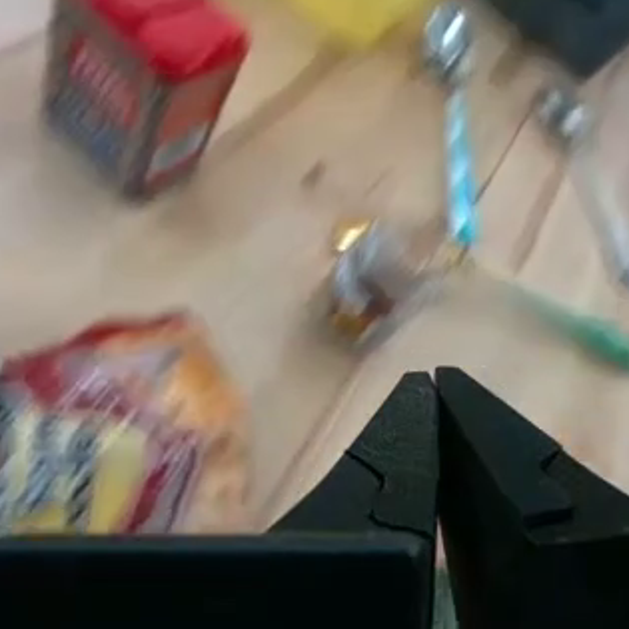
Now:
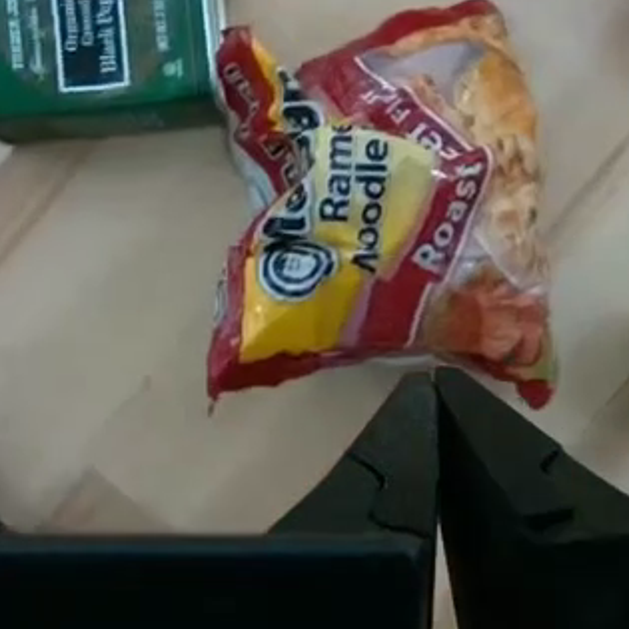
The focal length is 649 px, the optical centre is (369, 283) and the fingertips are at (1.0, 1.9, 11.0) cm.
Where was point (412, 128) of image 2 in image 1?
[123, 414]
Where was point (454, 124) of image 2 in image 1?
[163, 411]
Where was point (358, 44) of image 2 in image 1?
[59, 347]
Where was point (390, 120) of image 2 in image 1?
[99, 408]
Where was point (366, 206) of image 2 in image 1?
[74, 491]
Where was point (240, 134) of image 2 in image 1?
out of view
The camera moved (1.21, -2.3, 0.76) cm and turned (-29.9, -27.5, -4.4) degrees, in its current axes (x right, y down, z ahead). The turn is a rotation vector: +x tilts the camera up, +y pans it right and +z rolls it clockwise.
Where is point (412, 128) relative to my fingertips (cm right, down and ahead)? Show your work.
Match in image 1: (123, 414)
Lens distortion: small
With the camera's turn undone = (123, 414) rotated by (29.9, 27.5, 4.4) degrees = (454, 55)
Disparity in y = 55 − 128 = -73 px
Pixels from centre = 55 − 283 = -228 px
Depth = (focal length × move down − pixels from centre × move ahead) ÷ disparity = (649 × (-2.3) − (-228) × 0.76) ÷ (-73) = (-1492.7 − (-173.28)) ÷ (-73) = -1319.42 ÷ (-73) = 18.1 cm
Right of the camera = (x − centre x) × depth ÷ focal length = (412 − 369) × 18.1 ÷ 649 = 1.2 cm
Down from the camera = (y − centre y) × depth ÷ focal length = (128 − 283) × 18.1 ÷ 649 = -4.3 cm
From the fingertips = (right, down, depth) − fingertips = (1.2, -4.3, 18.1) − (1.0, 1.9, 11.0) = (0.2, -6.2, 7.1) cm
Between the fingers? no
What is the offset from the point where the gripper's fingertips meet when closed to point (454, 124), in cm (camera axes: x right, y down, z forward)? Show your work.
Match in image 1: (163, 411)
Lens distortion: small
With the camera's turn undone = (163, 411) rotated by (29.9, 27.5, 4.4) degrees = (492, 53)
Disparity in y = 53 − 124 = -71 px
Pixels from centre = 53 − 283 = -230 px
Depth = (focal length × move down − pixels from centre × move ahead) ÷ disparity = (649 × (-2.3) − (-230) × 0.76) ÷ (-71) = (-1492.7 − (-174.8)) ÷ (-71) = -1317.9 ÷ (-71) = 18.6 cm
Right of the camera = (x − centre x) × depth ÷ focal length = (454 − 369) × 18.6 ÷ 649 = 2.4 cm
Down from the camera = (y − centre y) × depth ÷ focal length = (124 − 283) × 18.6 ÷ 649 = -4.6 cm
From the fingertips = (right, down, depth) − fingertips = (2.4, -4.6, 18.6) − (1.0, 1.9, 11.0) = (1.4, -6.5, 7.6) cm
Between the fingers? no
